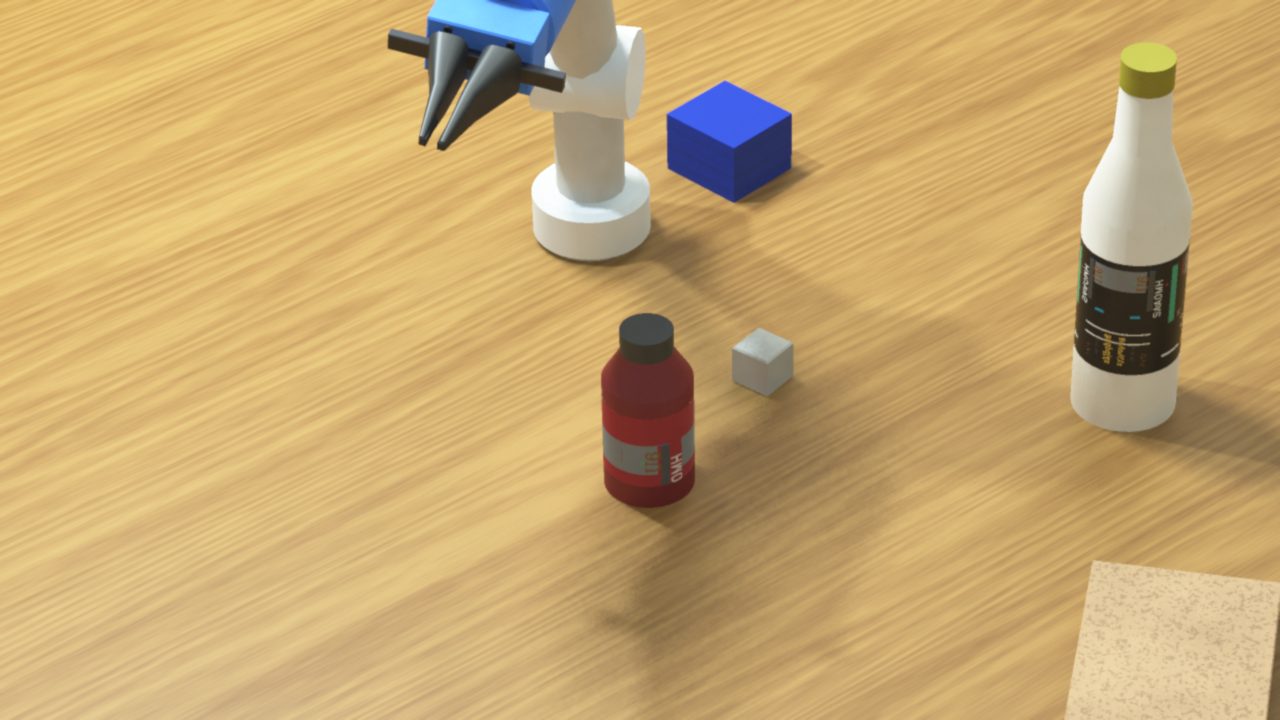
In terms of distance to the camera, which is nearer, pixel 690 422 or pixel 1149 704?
pixel 1149 704

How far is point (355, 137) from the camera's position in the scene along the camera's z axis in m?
2.364

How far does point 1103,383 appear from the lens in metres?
2.089

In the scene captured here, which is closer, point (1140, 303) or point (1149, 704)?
point (1149, 704)

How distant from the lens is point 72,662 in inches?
77.17

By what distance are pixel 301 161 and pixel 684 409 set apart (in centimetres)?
42.4

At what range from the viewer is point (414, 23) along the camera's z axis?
2475 mm

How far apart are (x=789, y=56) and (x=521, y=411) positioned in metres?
0.415

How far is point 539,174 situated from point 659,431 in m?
0.347

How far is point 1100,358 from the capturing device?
2.080 meters

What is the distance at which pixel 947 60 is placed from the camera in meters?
2.426

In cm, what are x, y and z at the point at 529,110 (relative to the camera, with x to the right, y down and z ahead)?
(-7.1, -16.1, 238.6)

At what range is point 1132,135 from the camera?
2.004 metres

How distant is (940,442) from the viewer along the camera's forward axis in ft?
6.887

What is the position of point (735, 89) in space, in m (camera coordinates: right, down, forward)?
(0.060, -0.170, 2.326)

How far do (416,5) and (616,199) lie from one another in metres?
0.321
